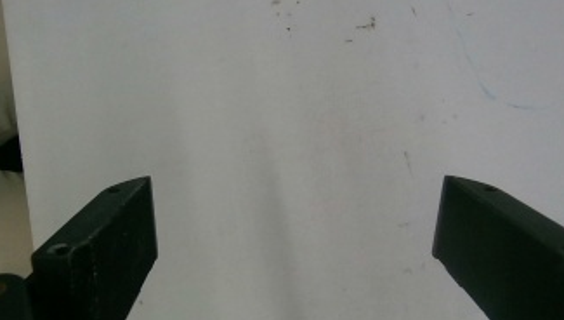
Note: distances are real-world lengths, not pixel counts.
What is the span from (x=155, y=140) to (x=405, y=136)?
0.158 meters

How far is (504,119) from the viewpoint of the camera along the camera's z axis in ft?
0.825

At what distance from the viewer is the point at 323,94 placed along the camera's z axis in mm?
247

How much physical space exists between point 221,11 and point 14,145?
32.4 centimetres

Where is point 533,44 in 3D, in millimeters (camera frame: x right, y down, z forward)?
(169, -77, 266)

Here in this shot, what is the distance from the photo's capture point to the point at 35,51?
0.242m

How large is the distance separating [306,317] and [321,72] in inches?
6.02

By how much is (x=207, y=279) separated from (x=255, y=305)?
0.032 metres

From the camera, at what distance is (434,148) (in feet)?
0.800

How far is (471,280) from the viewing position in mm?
89

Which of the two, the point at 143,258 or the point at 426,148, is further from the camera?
the point at 426,148

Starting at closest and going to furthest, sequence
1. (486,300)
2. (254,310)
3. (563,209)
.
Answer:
(486,300), (254,310), (563,209)

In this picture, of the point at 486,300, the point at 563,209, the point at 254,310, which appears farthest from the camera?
the point at 563,209

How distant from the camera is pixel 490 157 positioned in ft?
0.803

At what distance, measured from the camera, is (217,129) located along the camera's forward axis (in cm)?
23.7

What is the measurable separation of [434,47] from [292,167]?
0.127 meters

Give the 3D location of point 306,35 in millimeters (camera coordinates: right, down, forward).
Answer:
(16, -82, 256)

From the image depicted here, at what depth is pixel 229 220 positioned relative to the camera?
0.225 m

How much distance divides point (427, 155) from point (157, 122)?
17.2 cm

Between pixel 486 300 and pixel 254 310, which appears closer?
pixel 486 300

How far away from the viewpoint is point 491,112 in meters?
0.252

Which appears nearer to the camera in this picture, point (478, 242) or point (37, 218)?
point (478, 242)

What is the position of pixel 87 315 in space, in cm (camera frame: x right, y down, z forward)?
(-3.7, 3.0, 6.8)
